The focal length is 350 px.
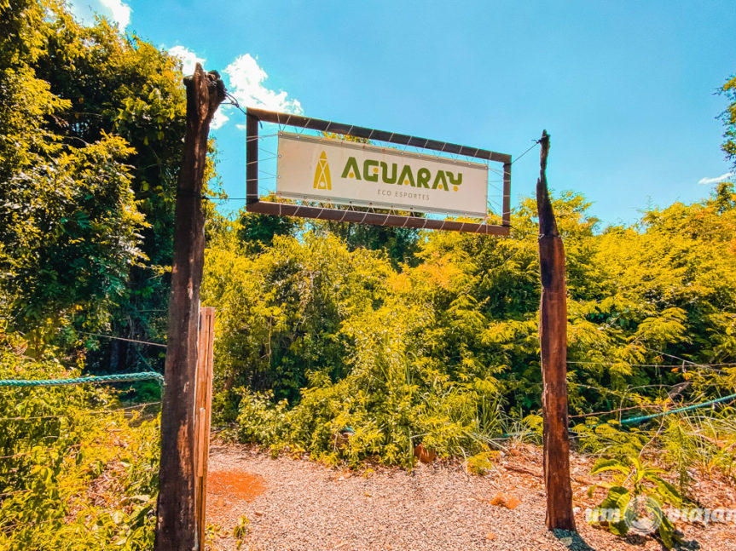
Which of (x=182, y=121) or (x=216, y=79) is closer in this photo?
(x=216, y=79)

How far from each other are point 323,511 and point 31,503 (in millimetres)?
2174

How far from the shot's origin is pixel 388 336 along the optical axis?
5364 millimetres

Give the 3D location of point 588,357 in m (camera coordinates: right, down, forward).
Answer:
(3.13, 1.17, 5.25)

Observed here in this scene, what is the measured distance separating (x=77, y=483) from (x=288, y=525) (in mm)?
1649

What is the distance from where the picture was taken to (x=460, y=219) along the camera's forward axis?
308 cm

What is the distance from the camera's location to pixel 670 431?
4.31m

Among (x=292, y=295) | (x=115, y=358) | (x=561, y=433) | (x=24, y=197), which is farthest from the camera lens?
(x=115, y=358)

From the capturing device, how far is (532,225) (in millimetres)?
6275

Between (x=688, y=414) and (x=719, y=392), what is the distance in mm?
842

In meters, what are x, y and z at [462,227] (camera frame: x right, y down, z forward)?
(0.79, -0.41, 3.06)

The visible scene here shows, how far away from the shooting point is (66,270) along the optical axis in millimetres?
4497

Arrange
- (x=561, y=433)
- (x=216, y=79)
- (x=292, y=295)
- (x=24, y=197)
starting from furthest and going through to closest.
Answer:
(x=292, y=295)
(x=24, y=197)
(x=561, y=433)
(x=216, y=79)

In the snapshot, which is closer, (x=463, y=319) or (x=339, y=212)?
(x=339, y=212)

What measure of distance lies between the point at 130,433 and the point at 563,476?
3.55 metres

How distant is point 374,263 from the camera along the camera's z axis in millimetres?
7638

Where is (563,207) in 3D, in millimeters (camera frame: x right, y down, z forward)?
(3385, -1200, 6383)

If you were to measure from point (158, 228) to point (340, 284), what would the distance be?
4.49m

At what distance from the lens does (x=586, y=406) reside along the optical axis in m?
5.26

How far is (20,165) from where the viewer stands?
384 centimetres

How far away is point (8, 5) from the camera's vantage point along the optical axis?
10.7ft

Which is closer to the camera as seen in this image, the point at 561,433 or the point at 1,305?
the point at 561,433

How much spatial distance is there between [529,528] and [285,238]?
19.0ft
